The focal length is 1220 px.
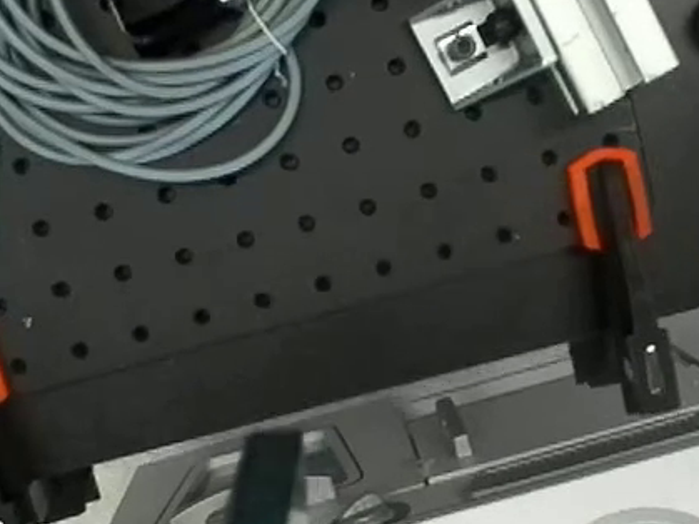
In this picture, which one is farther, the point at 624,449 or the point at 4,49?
the point at 624,449

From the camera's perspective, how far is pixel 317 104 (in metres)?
0.498

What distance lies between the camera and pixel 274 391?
513 millimetres

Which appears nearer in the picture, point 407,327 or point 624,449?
point 407,327

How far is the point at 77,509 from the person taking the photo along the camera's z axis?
1.821 feet

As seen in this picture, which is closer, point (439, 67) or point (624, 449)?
point (439, 67)

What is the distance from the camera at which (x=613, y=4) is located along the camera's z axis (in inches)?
18.33

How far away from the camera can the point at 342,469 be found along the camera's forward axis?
0.911 meters

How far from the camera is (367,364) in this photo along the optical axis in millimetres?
513

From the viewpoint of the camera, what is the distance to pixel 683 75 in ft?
1.659

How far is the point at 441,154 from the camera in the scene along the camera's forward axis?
0.501 m

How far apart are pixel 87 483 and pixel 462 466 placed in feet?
1.205

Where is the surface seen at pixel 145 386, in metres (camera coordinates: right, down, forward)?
(-0.084, 0.052, 0.512)

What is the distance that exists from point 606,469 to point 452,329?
32.7 centimetres

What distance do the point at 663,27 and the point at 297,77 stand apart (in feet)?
0.497

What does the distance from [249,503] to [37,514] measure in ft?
1.408

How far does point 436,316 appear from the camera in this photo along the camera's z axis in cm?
51.1

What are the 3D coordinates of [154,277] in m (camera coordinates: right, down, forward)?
(-0.079, 0.007, 0.504)

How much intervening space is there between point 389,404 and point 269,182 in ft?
1.767

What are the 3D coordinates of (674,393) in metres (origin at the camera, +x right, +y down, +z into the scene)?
(0.136, 0.055, 0.500)

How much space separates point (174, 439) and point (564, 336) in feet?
0.558
